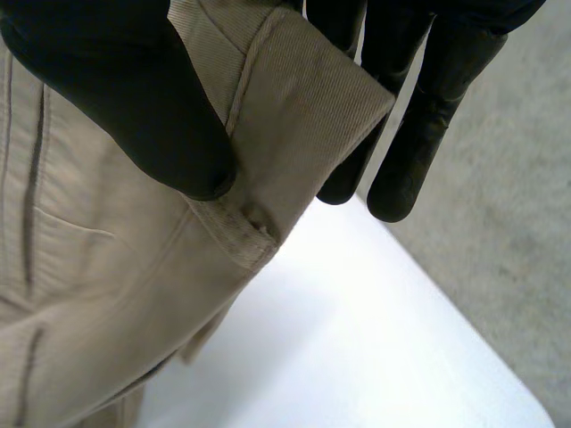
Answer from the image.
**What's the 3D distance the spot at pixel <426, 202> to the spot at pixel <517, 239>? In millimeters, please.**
153 millimeters

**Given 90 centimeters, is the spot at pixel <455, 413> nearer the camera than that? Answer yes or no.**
yes

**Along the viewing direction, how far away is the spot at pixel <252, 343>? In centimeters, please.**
34.2 centimeters

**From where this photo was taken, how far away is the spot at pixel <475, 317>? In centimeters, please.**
61.8 centimeters

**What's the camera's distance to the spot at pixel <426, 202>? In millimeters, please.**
636 millimeters

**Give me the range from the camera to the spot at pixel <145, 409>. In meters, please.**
0.256 meters

